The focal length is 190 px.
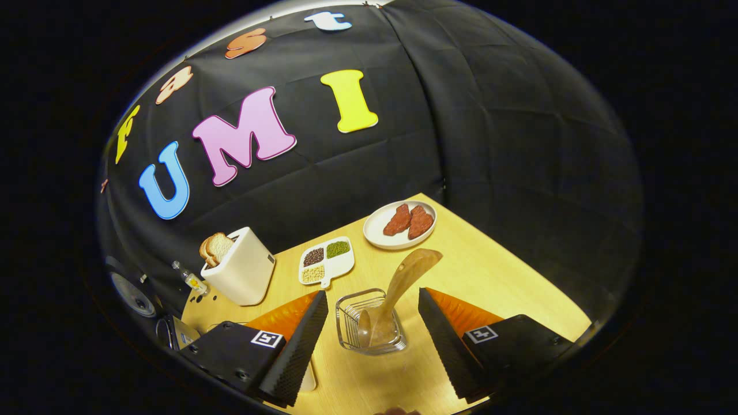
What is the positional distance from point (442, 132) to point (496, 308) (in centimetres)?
79.7

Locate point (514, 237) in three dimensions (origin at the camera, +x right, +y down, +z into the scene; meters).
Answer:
(0.715, 0.142, 0.707)

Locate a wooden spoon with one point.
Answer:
(404, 282)

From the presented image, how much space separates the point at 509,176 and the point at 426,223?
1.766ft

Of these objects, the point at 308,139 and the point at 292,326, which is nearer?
the point at 292,326

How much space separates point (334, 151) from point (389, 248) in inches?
17.17

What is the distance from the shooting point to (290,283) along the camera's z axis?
414 millimetres

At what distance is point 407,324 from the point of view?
23.8cm

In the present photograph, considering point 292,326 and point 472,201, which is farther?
point 472,201

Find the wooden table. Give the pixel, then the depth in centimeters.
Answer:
(507, 276), 23.7 centimeters

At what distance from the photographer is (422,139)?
74.0cm

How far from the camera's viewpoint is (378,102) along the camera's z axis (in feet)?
2.001

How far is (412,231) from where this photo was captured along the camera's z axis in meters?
0.425

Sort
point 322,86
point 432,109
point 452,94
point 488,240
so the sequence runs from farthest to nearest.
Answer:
point 432,109 > point 452,94 > point 322,86 > point 488,240

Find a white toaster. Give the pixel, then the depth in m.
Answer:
(242,274), 0.344 m

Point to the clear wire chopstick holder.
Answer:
(369, 323)

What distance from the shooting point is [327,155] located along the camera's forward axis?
0.617 m

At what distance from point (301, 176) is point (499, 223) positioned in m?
0.907

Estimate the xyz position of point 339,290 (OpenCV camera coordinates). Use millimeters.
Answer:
(-65, 186, 353)

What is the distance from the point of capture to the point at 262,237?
62.2cm

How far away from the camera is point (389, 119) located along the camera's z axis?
2.138ft
